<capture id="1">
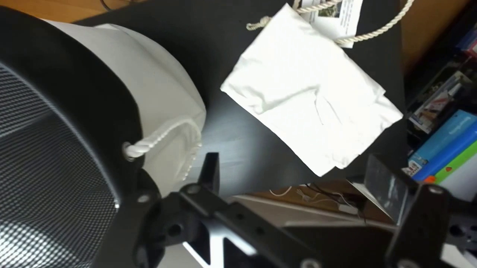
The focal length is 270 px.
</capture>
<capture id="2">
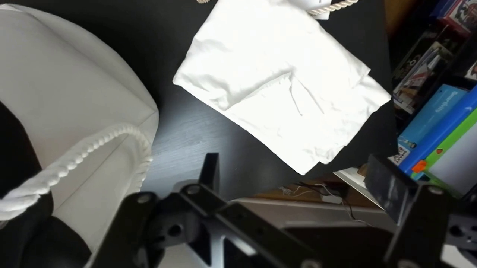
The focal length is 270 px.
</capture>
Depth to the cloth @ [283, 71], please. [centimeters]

53.0

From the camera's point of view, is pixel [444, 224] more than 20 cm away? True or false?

False

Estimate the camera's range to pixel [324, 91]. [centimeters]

54.5

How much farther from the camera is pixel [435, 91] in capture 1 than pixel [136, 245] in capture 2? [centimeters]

85.6

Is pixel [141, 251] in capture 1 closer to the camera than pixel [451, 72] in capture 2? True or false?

True

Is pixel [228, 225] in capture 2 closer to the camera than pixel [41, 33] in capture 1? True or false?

True

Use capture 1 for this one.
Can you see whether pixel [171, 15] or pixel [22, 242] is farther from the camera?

pixel [171, 15]

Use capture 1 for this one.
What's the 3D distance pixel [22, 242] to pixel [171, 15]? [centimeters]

53.0

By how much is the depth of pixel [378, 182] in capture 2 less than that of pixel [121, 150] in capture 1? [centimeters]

14.5

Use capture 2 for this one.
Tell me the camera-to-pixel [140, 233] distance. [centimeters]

8.9

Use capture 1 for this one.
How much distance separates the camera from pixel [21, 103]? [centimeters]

50.5

